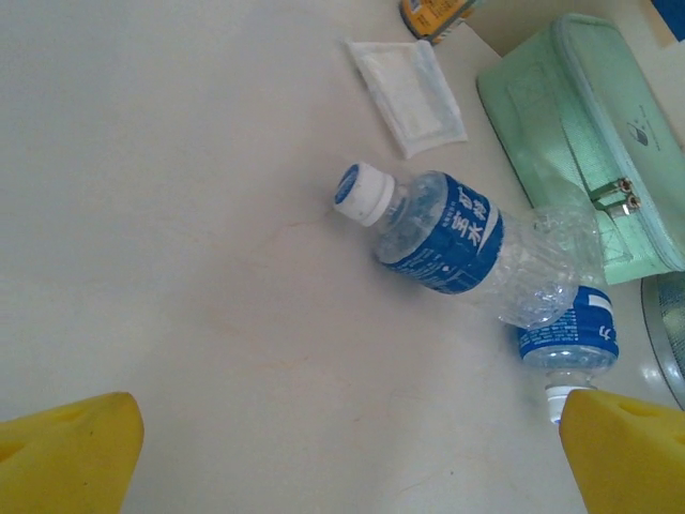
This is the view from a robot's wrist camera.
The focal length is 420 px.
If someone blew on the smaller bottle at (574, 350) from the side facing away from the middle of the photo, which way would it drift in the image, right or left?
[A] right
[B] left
[B] left
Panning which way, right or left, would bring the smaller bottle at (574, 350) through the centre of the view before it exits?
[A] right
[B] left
[A] right
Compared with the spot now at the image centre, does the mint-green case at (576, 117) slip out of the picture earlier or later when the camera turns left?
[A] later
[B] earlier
[B] earlier
